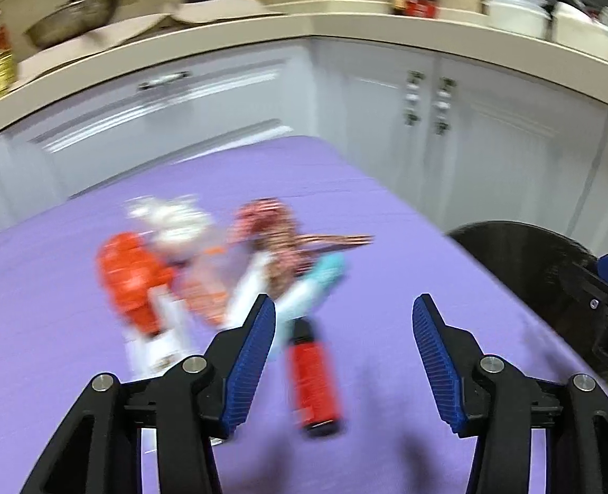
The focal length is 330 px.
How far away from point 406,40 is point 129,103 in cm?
60.0

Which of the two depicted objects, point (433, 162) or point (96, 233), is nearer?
point (96, 233)

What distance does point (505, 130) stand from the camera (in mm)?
469

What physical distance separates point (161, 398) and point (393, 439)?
13.2cm

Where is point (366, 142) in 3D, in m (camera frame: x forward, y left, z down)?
(0.790, -0.156, -0.267)

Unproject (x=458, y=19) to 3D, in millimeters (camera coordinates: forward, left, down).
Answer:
(836, -518, -796)

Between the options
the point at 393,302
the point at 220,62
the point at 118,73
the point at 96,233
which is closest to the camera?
the point at 393,302

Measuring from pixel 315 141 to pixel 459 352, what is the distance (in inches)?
15.70

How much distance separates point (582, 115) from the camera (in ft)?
1.09

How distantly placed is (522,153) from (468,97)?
145mm

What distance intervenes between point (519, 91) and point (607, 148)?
0.18m

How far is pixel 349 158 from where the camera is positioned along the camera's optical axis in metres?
0.88

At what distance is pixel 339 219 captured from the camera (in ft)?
0.97

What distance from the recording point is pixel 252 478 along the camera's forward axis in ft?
0.45

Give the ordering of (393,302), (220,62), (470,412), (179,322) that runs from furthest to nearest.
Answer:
(220,62) > (393,302) > (179,322) > (470,412)

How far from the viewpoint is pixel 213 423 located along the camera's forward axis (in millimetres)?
67

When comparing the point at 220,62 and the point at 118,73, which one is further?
the point at 220,62

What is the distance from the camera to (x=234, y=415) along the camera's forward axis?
0.241 ft

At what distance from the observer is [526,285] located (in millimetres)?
401

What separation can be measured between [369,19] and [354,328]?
2.134 ft

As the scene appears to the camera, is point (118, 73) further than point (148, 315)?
Yes

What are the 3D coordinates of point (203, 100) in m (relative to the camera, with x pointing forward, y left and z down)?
(0.692, 0.249, -0.340)

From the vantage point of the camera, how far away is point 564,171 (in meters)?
0.40
